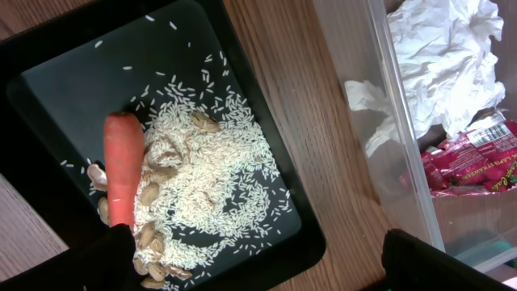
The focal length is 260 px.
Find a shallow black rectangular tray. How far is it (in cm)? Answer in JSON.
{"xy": [81, 73], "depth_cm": 20.4}
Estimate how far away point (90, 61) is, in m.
0.203
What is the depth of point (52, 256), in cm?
24.3
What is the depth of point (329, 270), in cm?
31.5
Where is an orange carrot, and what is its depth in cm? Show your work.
Position in the image: (123, 166)
Edges: (106, 172), (140, 172)
Size in pixels = 140 - 106 = 34 px
Real size ≈ 2.6 cm
Distance = focal length · real size / size in pixels = 260 · 2.6 / 34 = 19.9 cm
